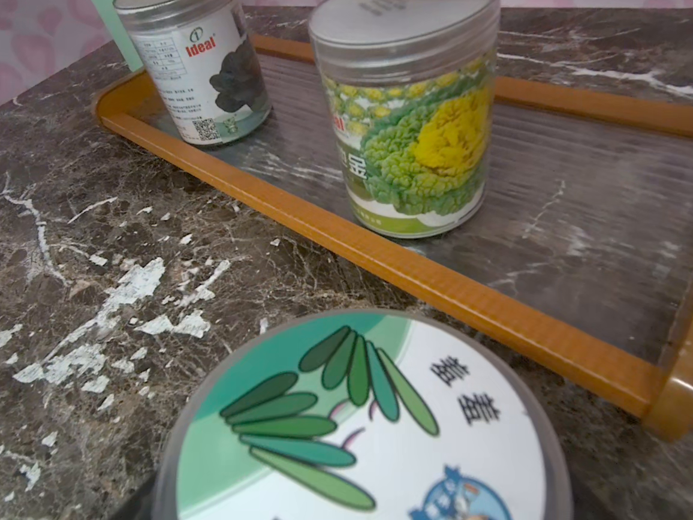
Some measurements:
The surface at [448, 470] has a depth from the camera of 7.5cm.
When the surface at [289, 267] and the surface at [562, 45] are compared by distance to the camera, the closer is the surface at [289, 267].
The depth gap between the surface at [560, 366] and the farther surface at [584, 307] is 3.3cm.
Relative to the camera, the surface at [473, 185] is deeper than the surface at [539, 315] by 4.0cm.
